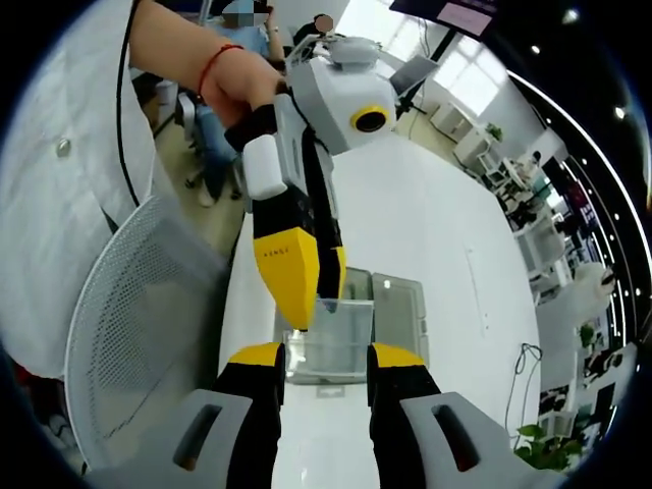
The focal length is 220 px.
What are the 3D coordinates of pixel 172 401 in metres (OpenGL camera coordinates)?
(-0.166, -0.164, -0.142)

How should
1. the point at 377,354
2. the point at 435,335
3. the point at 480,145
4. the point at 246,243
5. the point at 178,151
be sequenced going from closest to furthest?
the point at 377,354 → the point at 246,243 → the point at 435,335 → the point at 178,151 → the point at 480,145

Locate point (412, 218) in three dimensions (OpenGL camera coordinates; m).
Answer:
(0.204, 0.074, -0.486)

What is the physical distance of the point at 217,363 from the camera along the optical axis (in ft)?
0.76

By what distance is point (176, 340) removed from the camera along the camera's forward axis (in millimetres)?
187

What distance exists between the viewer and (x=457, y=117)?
3.28 metres

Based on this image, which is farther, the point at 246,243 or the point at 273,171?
the point at 246,243

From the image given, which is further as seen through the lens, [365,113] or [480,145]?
[480,145]

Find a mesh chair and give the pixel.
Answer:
[133,307]

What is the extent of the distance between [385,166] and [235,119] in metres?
0.50

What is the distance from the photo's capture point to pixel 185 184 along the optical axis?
108.2cm

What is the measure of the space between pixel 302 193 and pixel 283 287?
0.05 m

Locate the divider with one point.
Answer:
[328,341]

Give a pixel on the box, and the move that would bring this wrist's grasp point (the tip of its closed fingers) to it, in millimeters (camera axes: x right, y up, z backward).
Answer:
(399, 317), offset (112, -47, -193)

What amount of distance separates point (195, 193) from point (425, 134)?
3.59 m

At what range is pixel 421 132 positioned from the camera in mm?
3036

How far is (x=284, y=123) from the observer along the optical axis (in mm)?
102

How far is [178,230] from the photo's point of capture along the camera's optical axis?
0.18m

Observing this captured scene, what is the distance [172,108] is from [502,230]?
2481 mm

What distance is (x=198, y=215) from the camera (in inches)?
41.37
